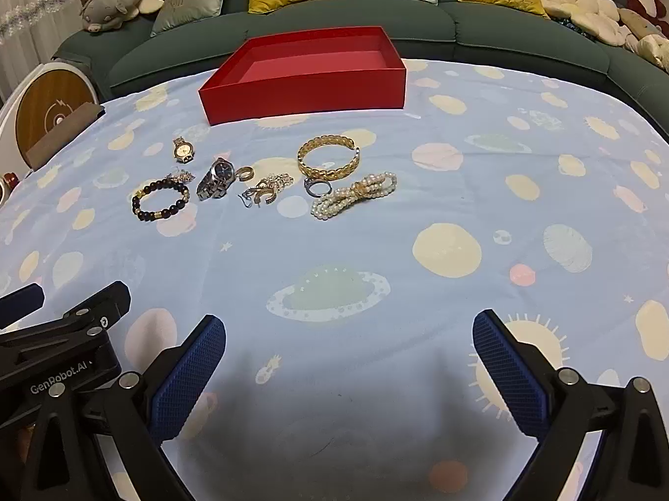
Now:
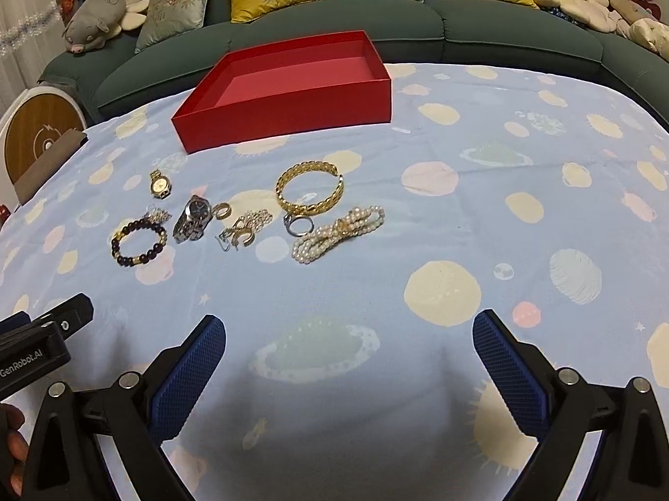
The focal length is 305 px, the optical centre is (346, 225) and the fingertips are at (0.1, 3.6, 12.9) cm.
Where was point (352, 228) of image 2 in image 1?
[368, 190]
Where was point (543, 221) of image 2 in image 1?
[539, 200]
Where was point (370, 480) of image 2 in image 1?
[378, 419]
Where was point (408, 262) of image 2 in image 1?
[416, 222]
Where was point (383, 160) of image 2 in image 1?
[395, 139]
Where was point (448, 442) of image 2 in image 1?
[452, 386]
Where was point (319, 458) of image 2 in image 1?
[330, 394]
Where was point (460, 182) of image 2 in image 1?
[464, 162]
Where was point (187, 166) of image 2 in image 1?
[209, 136]
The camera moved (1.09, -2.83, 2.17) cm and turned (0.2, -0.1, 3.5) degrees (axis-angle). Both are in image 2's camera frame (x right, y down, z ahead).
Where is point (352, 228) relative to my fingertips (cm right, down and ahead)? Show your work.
In image 1: (368, 190)
Lens distortion: small
Corrected for the turn = (368, 190) rotated by (-0.2, 0.1, -3.5) degrees = (366, 190)
Disparity in y = 190 − 228 = -38 px
Pixels from centre = 190 − 225 = -35 px
Depth = (focal length × move down − pixels from centre × move ahead) ÷ disparity = (305 × (-2.83) − (-35) × 2.17) ÷ (-38) = (-863.15 − (-75.95)) ÷ (-38) = -787.2 ÷ (-38) = 20.7 cm
Right of the camera = (x − centre x) × depth ÷ focal length = (352 − 346) × 20.7 ÷ 305 = 0.4 cm
Down from the camera = (y − centre y) × depth ÷ focal length = (228 − 225) × 20.7 ÷ 305 = 0.2 cm
Offset = (right, down, depth) − fingertips = (0.4, 0.2, 20.7) − (0.1, 3.6, 12.9) = (0.3, -3.4, 7.8) cm
Between the fingers? no
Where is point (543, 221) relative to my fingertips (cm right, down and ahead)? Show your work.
In image 1: (539, 200)
Lens distortion: too large to triangulate
Estimated depth ≈ 20.2 cm
Right of the camera ≈ 15.4 cm
Down from the camera ≈ -0.3 cm
Offset = (right, down, depth) − fingertips = (15.4, -0.3, 20.2) − (0.1, 3.6, 12.9) = (15.3, -3.9, 7.3) cm
Between the fingers? no
